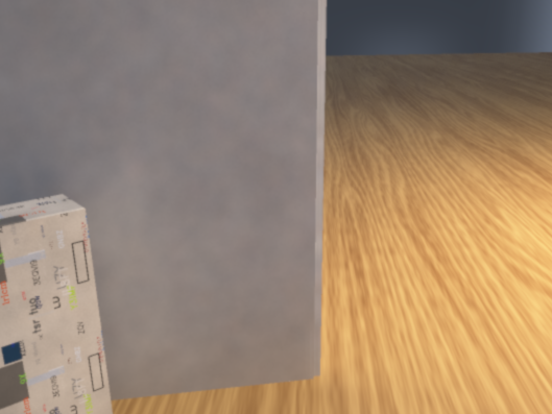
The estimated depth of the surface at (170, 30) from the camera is 37.8 cm.
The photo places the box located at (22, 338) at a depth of 33.5 cm.
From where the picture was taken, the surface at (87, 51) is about 37.3 cm away.
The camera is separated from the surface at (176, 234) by 42.2 cm.
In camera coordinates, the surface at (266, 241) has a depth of 43.6 cm.
